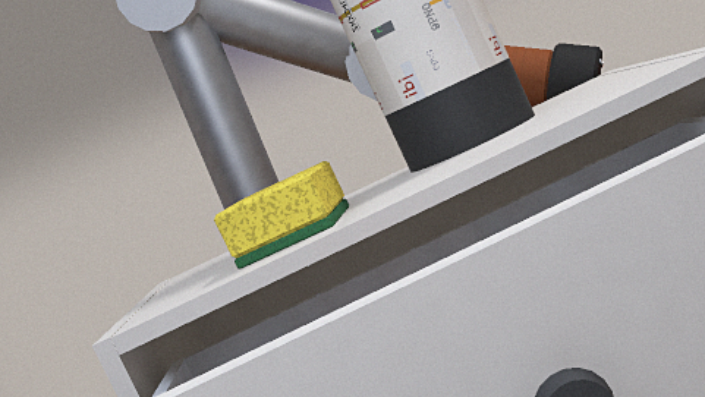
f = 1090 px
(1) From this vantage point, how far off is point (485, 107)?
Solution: 66 cm.
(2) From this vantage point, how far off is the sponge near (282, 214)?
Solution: 57 cm.
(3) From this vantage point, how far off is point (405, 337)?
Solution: 37 cm.
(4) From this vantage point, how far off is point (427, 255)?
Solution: 61 cm.
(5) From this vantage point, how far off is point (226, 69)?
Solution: 93 cm.
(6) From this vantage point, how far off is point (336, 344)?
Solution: 37 cm.
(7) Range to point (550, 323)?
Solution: 37 cm.
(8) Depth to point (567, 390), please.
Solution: 34 cm.
